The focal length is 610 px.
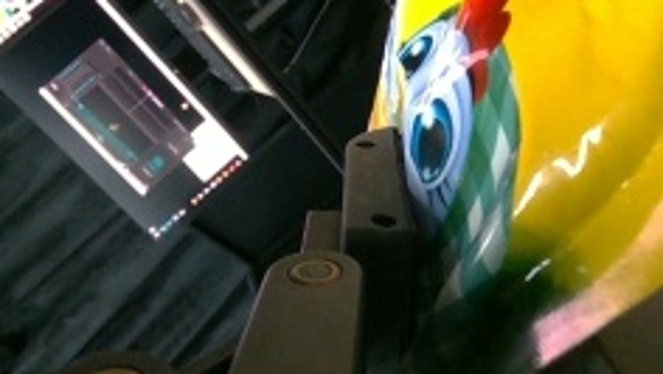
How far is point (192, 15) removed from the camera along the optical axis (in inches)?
57.32

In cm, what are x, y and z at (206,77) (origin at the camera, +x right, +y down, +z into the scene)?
(-35.5, -31.7, 179.9)

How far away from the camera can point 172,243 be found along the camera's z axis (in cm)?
210.4

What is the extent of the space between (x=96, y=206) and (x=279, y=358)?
212.3cm

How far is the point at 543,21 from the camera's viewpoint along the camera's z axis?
0.070 meters

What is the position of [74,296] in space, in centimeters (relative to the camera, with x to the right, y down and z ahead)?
(-83.7, 36.0, 208.2)

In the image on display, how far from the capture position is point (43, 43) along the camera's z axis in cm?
163.0

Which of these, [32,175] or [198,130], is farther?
[32,175]

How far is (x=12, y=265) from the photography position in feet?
6.689

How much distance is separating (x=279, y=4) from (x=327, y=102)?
36.7 cm

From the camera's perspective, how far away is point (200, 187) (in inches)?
68.72

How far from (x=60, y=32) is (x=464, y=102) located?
1.749 m

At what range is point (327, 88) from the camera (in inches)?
78.40

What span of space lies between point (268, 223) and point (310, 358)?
186.2 cm

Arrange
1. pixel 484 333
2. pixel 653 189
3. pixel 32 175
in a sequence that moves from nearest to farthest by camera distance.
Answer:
pixel 653 189 < pixel 484 333 < pixel 32 175

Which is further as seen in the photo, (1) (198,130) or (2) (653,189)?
(1) (198,130)

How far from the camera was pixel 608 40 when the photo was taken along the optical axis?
59mm

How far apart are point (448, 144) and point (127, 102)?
67.17 inches

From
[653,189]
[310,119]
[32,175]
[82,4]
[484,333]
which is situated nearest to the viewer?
[653,189]

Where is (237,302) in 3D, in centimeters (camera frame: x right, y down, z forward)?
(-32.1, 40.2, 217.0)

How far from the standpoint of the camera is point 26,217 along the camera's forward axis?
6.642 feet

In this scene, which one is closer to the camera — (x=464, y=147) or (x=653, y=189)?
(x=653, y=189)
